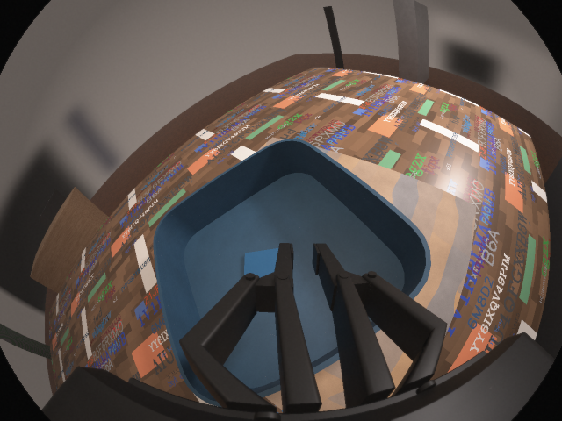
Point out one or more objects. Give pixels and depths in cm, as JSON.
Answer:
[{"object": "bin", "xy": [262, 218], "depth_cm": 26.1}, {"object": "tile", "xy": [261, 262], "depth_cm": 21.8}]

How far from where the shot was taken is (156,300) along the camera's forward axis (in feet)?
0.754

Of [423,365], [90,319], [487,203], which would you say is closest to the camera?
[423,365]

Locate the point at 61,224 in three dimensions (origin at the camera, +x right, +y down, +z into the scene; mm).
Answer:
(-1333, 88, 630)

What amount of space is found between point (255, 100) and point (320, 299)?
23.56 inches

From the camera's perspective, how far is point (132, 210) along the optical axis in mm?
398

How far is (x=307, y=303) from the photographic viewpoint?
0.594 ft

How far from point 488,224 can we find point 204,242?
408 mm

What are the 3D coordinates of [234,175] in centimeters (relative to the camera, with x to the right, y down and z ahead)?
(-6.3, -4.7, 25.3)

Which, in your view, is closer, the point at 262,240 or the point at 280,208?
the point at 262,240

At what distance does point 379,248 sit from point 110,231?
608 mm

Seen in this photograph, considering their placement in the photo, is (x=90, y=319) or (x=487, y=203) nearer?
(x=487, y=203)

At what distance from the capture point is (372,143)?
0.295m

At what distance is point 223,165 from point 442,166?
39.8 cm

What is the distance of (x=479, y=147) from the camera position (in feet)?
0.722

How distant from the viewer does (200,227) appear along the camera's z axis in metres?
0.279

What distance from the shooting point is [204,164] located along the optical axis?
400 mm

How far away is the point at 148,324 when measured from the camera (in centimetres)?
20.7
